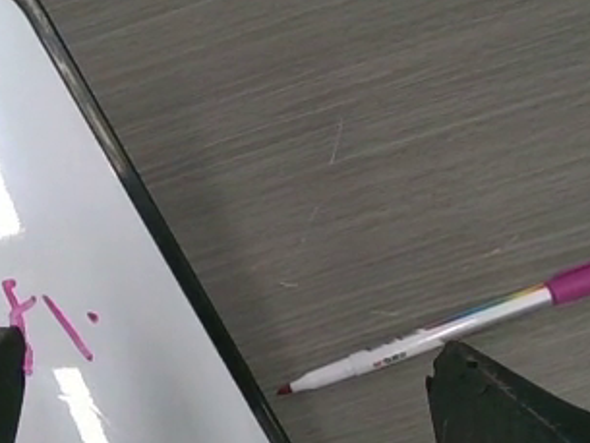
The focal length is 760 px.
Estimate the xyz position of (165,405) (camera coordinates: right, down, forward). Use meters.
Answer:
(-0.040, 0.056, 0.227)

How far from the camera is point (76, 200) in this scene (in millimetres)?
219

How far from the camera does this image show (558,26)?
0.409 m

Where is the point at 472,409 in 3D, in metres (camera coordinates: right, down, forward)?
(0.029, 0.030, 0.123)

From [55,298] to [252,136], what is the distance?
19.6cm

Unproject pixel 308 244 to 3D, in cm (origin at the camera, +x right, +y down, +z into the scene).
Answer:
(0.6, 1.2, 36.9)

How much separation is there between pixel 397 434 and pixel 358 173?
129mm

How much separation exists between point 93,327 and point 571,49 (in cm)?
29.5

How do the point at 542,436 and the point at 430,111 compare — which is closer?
the point at 542,436

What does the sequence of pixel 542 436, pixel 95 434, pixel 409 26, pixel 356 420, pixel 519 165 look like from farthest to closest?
pixel 409 26 > pixel 519 165 > pixel 356 420 > pixel 95 434 > pixel 542 436

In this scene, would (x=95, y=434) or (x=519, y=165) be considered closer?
(x=95, y=434)

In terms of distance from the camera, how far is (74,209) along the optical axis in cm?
21.9

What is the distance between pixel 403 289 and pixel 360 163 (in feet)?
0.228

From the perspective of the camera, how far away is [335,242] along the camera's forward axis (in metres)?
0.368

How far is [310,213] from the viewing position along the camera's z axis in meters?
0.376

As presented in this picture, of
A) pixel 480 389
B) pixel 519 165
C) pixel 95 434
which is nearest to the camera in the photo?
pixel 480 389

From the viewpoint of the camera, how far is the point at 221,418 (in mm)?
230

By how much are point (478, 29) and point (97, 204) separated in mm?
264

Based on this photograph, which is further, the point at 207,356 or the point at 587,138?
the point at 587,138

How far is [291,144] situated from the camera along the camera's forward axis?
0.394m

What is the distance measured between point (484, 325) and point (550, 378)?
0.115ft

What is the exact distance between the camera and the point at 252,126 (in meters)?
0.400

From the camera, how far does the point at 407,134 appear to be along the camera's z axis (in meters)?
0.390
